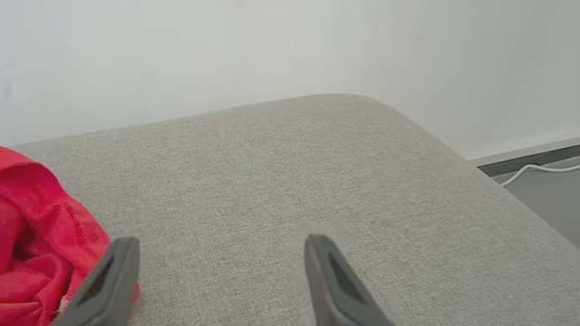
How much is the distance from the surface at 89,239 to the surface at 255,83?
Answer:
43.7 centimetres
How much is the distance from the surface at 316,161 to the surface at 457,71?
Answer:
49.3 centimetres
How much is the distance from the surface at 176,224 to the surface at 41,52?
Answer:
35.1 centimetres
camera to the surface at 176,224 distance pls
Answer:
28.3 centimetres
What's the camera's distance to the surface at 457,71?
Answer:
76.2 centimetres
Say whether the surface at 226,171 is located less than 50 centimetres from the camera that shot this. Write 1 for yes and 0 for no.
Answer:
1
